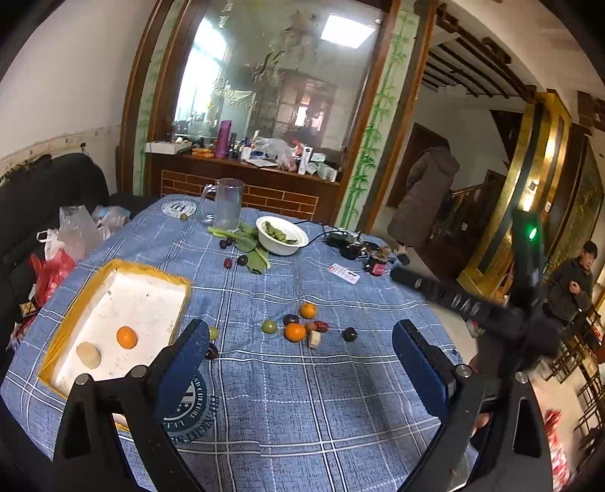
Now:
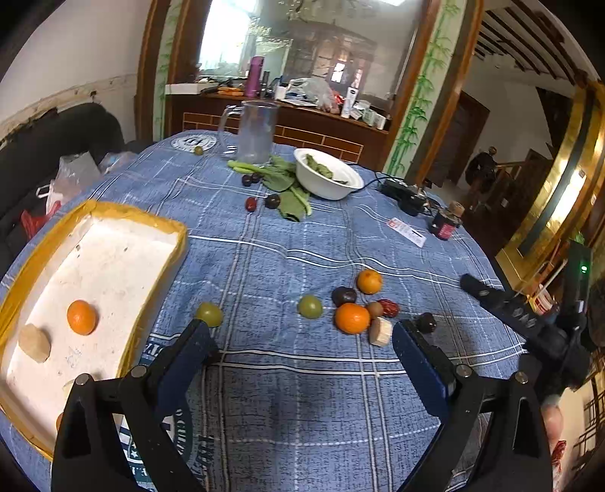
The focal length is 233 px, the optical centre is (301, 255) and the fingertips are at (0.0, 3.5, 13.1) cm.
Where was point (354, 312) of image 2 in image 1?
[295, 328]
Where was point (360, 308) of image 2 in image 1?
[300, 326]
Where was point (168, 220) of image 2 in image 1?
[176, 276]
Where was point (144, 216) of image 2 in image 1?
[160, 273]
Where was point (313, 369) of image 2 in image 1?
[272, 361]
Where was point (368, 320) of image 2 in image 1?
[305, 333]
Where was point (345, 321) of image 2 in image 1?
[290, 334]
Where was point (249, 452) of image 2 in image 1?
[239, 403]
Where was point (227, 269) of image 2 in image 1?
[217, 307]
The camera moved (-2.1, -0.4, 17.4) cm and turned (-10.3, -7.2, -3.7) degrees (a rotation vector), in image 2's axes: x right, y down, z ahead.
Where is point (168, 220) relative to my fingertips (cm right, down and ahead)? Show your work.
Match in image 1: (176, 276)
Lens distortion: noticeable, but triangulation still works here
Without the rotation = (176, 276) rotated by (10.3, 7.2, 3.7) degrees = (212, 227)
Disparity in x = 212 - 168 = 44 px
Pixels from centre = 212 - 301 = -89 px
Depth = (focal length * move right - pixels from centre * move ahead) / disparity = (233 * (-2.1) - (-89) * 17.4) / 44 = (-489.3 - (-1548.6)) / 44 = 1059.3 / 44 = 24.1 cm
Right of the camera ≈ -15.6 cm
Down from the camera ≈ -4.2 cm
Offset = (right, down, depth) - fingertips = (-15.6, -4.2, 24.1) - (0.0, 3.5, 13.1) = (-15.6, -7.7, 11.0) cm
Would the fingertips close on that exact spot? no
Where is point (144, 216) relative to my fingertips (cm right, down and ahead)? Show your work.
Match in image 1: (160, 273)
Lens distortion: noticeable, but triangulation still works here
Without the rotation = (160, 273) rotated by (10.3, 7.2, 3.7) degrees = (197, 223)
Disparity in x = 197 - 144 = 53 px
Pixels from centre = 197 - 301 = -104 px
Depth = (focal length * move right - pixels from centre * move ahead) / disparity = (233 * (-2.1) - (-104) * 17.4) / 53 = (-489.3 - (-1809.6)) / 53 = 1320.3 / 53 = 24.9 cm
Right of the camera ≈ -20.3 cm
Down from the camera ≈ -5.0 cm
Offset = (right, down, depth) - fingertips = (-20.3, -5.0, 24.9) - (0.0, 3.5, 13.1) = (-20.3, -8.5, 11.8) cm
Would the fingertips close on that exact spot? no
